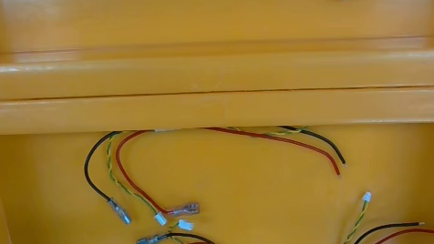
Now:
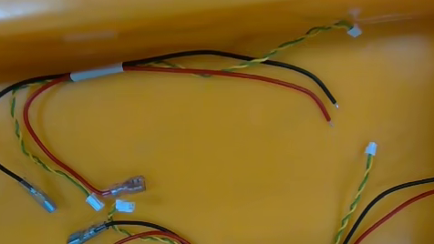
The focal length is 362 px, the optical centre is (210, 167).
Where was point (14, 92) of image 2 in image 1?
[111, 137]
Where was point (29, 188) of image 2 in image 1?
[114, 206]
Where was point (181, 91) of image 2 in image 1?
[234, 146]
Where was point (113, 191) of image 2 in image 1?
[175, 212]
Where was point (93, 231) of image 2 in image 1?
[156, 239]
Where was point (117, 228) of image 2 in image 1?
[173, 238]
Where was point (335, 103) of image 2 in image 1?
[344, 163]
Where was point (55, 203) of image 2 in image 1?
[131, 217]
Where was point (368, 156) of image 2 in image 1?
[364, 201]
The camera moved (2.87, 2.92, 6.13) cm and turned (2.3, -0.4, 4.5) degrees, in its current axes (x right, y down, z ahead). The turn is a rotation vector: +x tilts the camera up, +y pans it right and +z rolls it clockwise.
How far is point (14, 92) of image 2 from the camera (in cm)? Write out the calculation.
Match in image 1: (111, 137)
Lens distortion: small
Without the rotation = (111, 137) rotated by (-2.3, 0.4, -4.5) degrees = (112, 159)
Shift in x = 112 - 14 = 98 px
Pixels from centre = 112 - 210 = -98 px
Depth = (focal length * move right - pixels from centre * move ahead) / shift = (362 * 2.87 - (-98) * 6.13) / 98 = (1038.94 - (-600.74)) / 98 = 1639.68 / 98 = 16.7 cm
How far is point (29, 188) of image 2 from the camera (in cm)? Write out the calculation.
Match in image 1: (114, 206)
Lens distortion: small
Without the rotation = (114, 206) rotated by (-2.3, 0.4, -4.5) degrees = (120, 228)
Shift in x = 120 - 29 = 91 px
Pixels from centre = 120 - 210 = -90 px
Depth = (focal length * move right - pixels from centre * move ahead) / shift = (362 * 2.87 - (-90) * 6.13) / 91 = (1038.94 - (-551.7)) / 91 = 1590.64 / 91 = 17.5 cm
